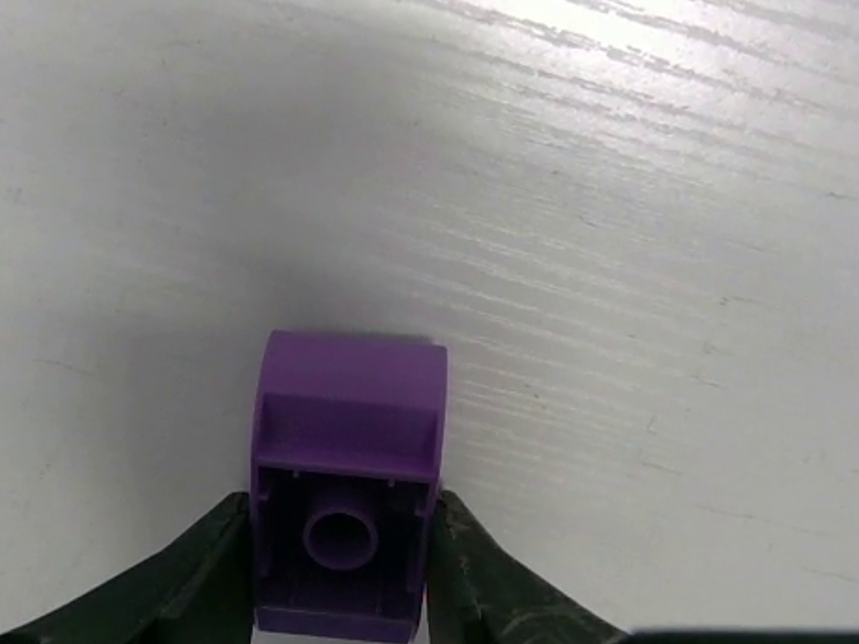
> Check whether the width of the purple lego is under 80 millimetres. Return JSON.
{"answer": true}
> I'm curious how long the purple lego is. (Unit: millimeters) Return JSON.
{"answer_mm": 56}
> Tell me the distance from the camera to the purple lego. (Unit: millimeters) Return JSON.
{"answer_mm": 122}
